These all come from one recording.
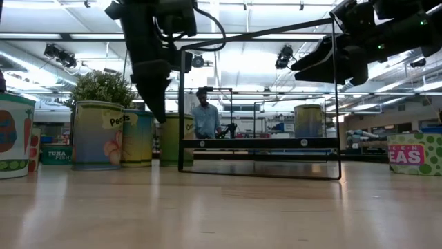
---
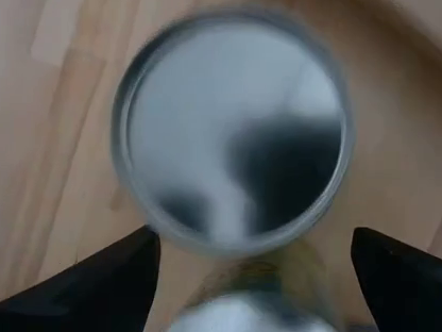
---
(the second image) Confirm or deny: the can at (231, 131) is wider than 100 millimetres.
No.
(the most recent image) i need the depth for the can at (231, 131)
93 millimetres.
